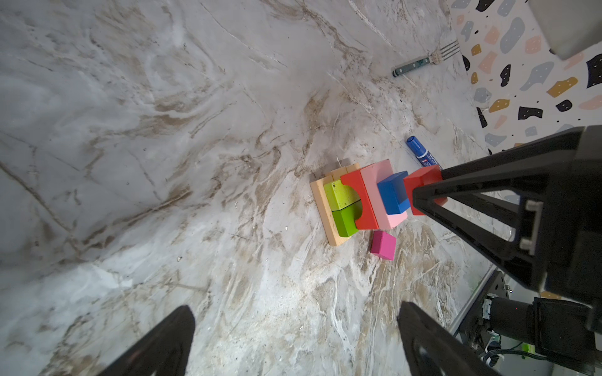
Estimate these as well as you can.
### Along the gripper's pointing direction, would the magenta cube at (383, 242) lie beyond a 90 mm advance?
Yes

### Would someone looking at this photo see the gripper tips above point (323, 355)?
Yes

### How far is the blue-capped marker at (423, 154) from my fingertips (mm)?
355

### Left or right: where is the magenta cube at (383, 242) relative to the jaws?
right

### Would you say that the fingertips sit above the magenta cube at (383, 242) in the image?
No

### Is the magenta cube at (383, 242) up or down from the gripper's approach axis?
down

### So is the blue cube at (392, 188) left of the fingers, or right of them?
right

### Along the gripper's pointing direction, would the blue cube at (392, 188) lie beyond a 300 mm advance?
No

